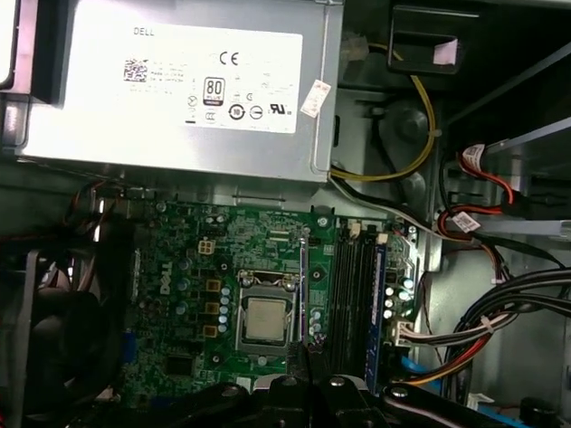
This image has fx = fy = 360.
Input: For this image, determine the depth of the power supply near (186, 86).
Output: about 6.0 inches
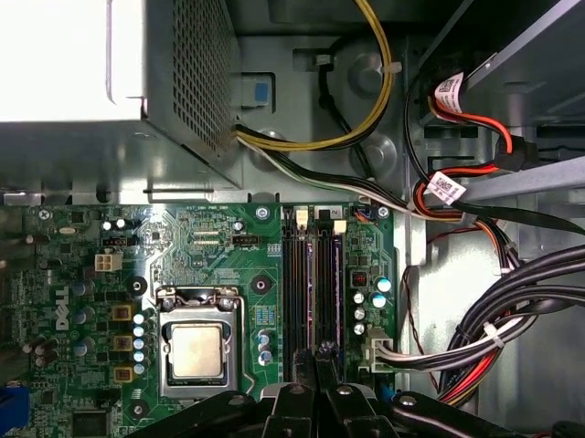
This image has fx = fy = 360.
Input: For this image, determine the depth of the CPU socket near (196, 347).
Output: about 8.4 inches
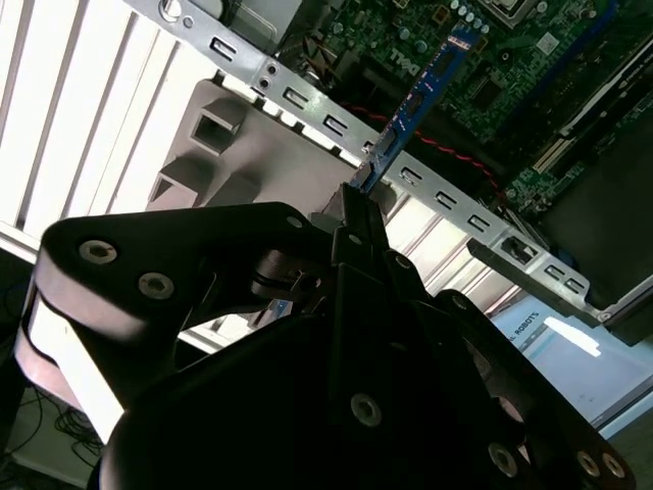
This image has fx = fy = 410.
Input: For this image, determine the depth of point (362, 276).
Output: about 3.9 inches
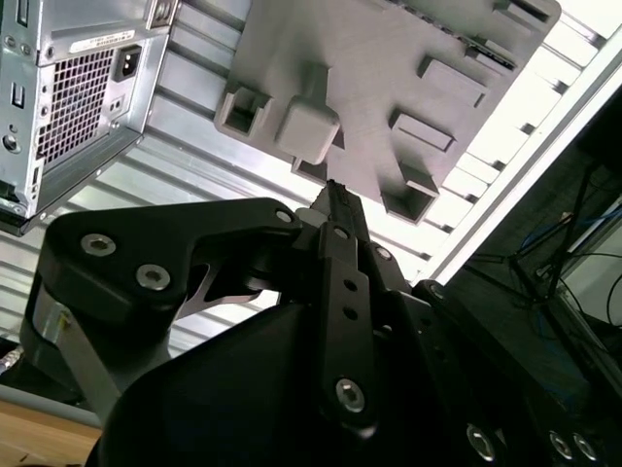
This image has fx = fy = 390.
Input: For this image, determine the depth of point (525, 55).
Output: about 11.9 inches
